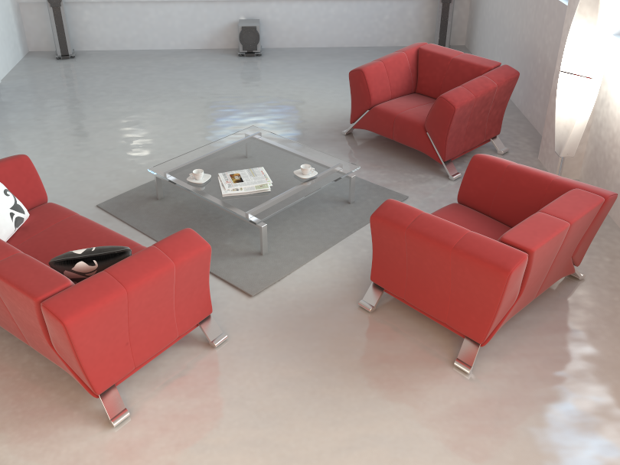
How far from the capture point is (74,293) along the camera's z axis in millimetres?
3083

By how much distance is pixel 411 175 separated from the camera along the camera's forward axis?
5613mm

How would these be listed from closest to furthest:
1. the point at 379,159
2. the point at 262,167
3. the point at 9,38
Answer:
the point at 262,167 < the point at 379,159 < the point at 9,38

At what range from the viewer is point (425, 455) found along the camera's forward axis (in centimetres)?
322

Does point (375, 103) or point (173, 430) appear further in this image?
point (375, 103)

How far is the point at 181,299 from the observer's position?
362cm

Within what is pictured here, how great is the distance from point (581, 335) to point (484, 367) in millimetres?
676

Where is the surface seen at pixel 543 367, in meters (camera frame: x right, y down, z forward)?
(1.27, 0.73, 3.71)

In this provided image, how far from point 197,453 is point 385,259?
4.96ft

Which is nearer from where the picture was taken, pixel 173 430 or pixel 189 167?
pixel 173 430

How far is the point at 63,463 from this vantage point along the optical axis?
3.18m

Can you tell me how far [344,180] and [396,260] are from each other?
173 centimetres

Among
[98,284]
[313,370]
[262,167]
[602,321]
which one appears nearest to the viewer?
[98,284]

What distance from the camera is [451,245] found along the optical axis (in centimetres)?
351

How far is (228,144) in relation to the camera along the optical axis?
5424 millimetres

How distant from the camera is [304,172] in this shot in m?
4.94

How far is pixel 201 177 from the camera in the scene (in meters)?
4.89

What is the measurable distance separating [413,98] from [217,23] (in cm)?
338

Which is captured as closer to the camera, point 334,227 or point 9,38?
point 334,227

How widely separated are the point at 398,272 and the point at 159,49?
5733 mm

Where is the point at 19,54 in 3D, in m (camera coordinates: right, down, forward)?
(-3.47, -2.13, 8.09)

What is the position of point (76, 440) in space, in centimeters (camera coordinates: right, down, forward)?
(-112, 100, 329)

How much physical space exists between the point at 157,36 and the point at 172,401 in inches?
238
